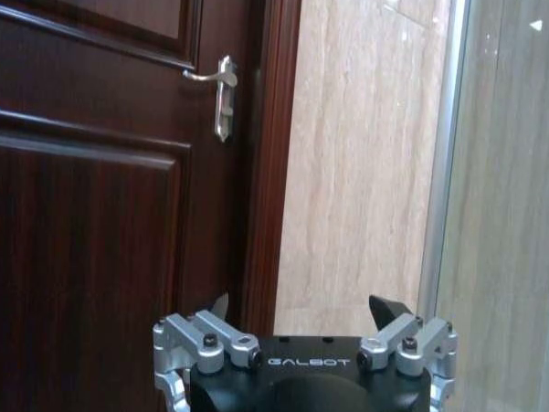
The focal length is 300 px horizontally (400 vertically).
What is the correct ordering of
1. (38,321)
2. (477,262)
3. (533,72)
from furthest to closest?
1. (533,72)
2. (477,262)
3. (38,321)

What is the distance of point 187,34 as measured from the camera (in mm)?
659

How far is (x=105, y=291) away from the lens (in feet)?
2.087

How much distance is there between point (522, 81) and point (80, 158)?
1.365m

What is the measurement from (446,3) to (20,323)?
3.906 feet

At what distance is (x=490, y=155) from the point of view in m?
0.971

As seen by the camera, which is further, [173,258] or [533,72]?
[533,72]

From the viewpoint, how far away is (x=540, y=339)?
1190 mm

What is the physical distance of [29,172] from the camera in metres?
0.568

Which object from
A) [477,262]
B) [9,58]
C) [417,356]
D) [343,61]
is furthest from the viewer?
[477,262]

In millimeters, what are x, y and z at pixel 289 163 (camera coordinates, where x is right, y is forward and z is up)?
(34, 677, 72)

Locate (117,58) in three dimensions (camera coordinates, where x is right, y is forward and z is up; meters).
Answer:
(-0.313, 0.605, 0.221)

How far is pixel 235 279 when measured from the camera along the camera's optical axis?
2.277 ft

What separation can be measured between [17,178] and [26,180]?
0.013 m

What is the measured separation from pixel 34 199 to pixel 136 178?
177mm

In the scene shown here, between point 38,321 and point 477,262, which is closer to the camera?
point 38,321

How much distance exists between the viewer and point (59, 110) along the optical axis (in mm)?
577

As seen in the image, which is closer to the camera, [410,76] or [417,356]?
[417,356]

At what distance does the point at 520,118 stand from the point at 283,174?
97.7 cm

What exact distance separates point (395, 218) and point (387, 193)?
0.209 feet

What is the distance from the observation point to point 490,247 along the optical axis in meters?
0.995

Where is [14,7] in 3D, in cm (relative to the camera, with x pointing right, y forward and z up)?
(-45.8, 54.2, 26.2)

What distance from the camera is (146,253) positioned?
0.661 metres
